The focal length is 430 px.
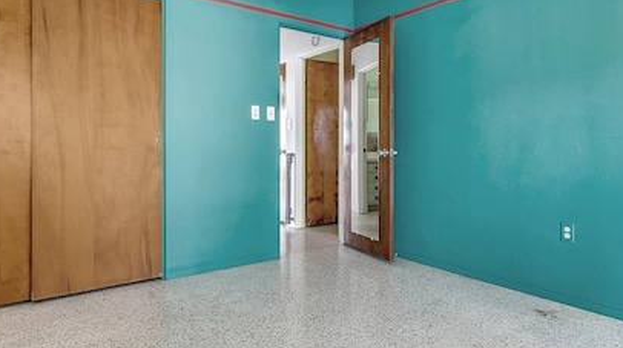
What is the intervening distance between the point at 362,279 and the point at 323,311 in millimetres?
734

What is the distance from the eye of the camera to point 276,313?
2.81 metres

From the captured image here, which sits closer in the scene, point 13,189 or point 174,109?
point 13,189

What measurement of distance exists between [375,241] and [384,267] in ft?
1.10

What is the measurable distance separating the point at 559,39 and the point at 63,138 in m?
3.54

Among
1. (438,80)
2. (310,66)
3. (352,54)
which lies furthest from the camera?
(310,66)

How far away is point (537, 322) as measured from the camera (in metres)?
2.65

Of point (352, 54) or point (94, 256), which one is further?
point (352, 54)

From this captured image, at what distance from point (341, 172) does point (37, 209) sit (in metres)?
2.72

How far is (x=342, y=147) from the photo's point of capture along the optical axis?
4577 mm

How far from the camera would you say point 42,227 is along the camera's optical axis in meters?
3.03

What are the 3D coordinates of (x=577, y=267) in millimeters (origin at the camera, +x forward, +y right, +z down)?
(2873, 1785, 622)

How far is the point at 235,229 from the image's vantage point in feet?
12.7

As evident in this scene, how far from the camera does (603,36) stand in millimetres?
2648

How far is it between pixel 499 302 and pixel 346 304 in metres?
1.06

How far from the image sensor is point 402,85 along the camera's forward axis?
406 centimetres

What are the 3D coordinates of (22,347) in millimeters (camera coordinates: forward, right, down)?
(2393, -1532, 913)

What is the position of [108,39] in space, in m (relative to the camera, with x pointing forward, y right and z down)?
(3.19, -1.51, -1.01)

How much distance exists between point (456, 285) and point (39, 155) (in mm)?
3168

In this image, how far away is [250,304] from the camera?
9.76 feet

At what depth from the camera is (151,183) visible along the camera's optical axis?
3.44m

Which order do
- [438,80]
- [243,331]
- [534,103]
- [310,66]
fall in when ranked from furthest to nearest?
1. [310,66]
2. [438,80]
3. [534,103]
4. [243,331]

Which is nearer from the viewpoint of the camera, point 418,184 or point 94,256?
point 94,256
